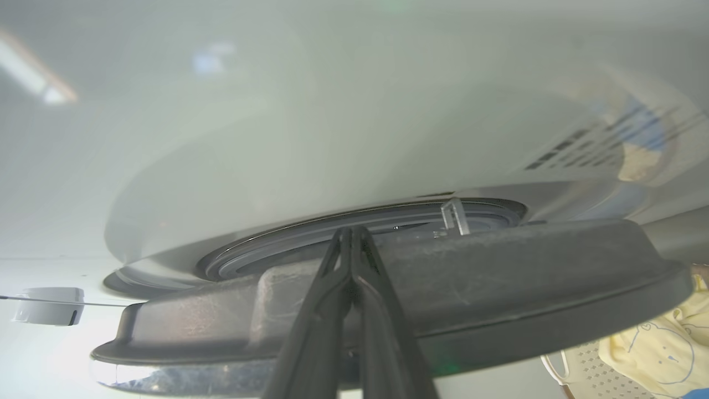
Not the pixel distance, the real one: how far is the surface at column 601, row 377 from the surface at column 656, row 377?
A: 9 centimetres
B: 13 centimetres
B
The surface at column 656, row 377 — depth?
A: 30 centimetres
B: 56 centimetres
C: 104 centimetres
D: 192 centimetres
A
How far is the surface at column 601, row 377 from me, looking through this camera?
A: 75 centimetres
B: 41 centimetres
B
